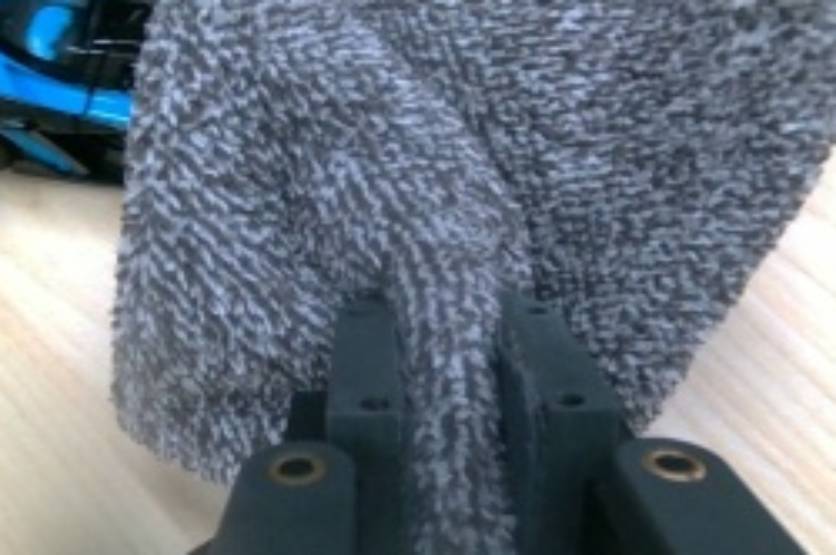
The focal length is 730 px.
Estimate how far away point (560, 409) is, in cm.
7.3
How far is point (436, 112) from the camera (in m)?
0.12
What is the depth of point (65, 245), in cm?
15.6
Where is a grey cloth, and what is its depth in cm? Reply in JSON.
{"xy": [479, 101], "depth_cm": 12.0}
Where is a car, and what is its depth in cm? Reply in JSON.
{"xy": [5, 15], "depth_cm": 15.0}
